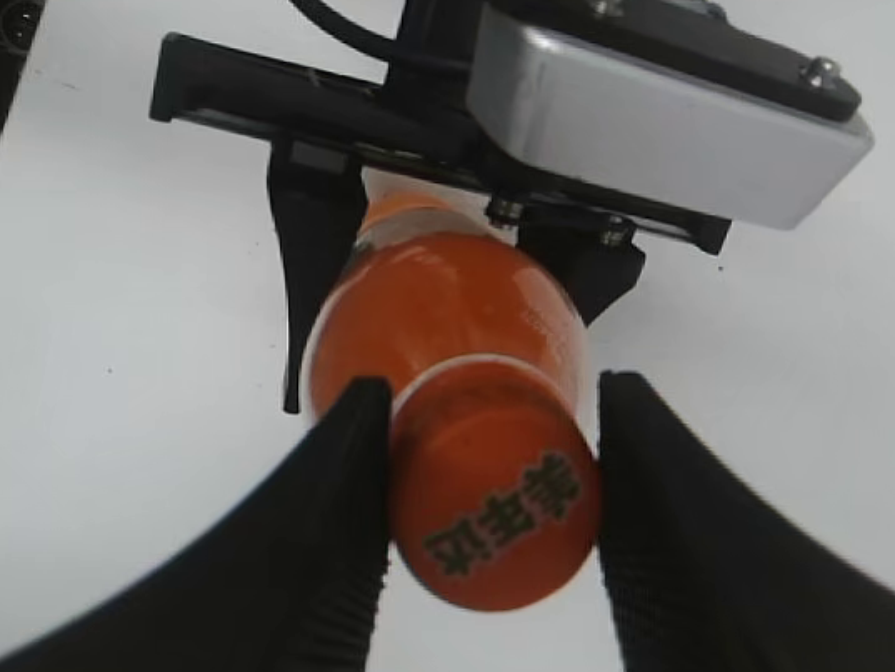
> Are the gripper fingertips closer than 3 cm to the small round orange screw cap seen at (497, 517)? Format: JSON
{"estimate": true}
